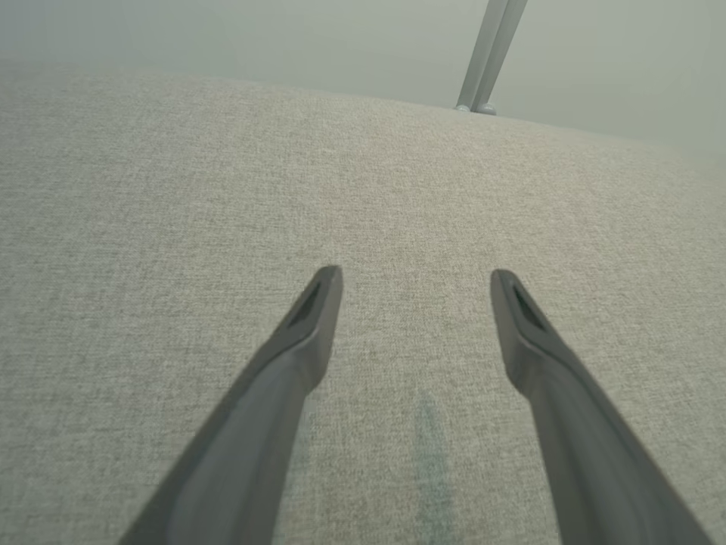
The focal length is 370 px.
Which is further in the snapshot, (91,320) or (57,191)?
(57,191)

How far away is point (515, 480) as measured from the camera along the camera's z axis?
13.0 cm

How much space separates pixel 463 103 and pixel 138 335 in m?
0.63

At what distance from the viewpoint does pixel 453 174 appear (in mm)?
242

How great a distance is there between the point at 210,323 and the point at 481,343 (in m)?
0.12

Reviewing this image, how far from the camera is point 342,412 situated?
13.8 centimetres

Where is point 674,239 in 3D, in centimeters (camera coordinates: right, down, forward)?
(21.9, -2.3, 23.3)

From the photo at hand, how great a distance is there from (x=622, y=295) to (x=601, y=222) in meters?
0.07

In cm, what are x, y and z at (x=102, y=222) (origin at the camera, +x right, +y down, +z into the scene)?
(-12.1, -2.4, 17.9)

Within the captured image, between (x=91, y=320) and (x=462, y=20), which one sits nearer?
(x=91, y=320)

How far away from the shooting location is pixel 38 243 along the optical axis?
0.553ft

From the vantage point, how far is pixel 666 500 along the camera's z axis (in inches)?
1.92

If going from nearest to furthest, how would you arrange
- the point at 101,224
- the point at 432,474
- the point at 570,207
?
the point at 432,474 → the point at 101,224 → the point at 570,207

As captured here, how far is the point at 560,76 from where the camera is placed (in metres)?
0.60

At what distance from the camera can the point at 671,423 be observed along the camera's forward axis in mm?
147

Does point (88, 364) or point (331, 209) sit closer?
point (88, 364)

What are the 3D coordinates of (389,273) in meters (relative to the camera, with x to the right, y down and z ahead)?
(0.013, 0.000, 0.179)

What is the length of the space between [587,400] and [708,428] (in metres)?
0.15

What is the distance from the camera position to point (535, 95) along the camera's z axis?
0.62m

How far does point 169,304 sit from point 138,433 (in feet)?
0.16

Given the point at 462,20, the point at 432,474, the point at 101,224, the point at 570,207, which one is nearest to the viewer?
the point at 432,474

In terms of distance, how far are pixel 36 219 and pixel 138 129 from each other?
0.08m

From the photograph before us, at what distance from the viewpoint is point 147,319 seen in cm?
15.2
